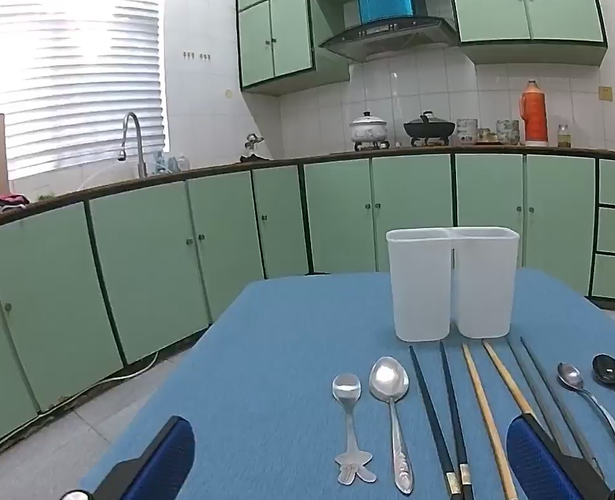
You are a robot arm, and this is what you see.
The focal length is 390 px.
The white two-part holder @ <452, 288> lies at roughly forty-three centimetres from the camera.
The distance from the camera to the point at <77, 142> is one hundred seventy-one centimetres.
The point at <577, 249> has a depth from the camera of one hundred fifty-three centimetres.
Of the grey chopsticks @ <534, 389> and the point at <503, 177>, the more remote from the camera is the point at <503, 177>.
